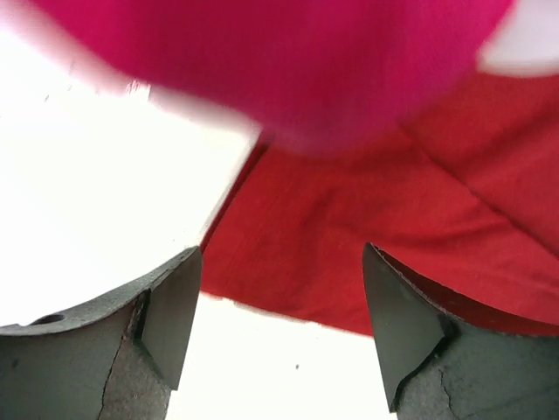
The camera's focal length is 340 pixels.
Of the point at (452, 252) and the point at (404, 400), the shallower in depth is the point at (404, 400).
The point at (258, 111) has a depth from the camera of 170 mm.
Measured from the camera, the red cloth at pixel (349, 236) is 221 mm away.
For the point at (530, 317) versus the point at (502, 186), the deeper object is the point at (530, 317).
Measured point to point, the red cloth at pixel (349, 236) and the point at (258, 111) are 99 mm apart.
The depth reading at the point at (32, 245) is 188 mm.
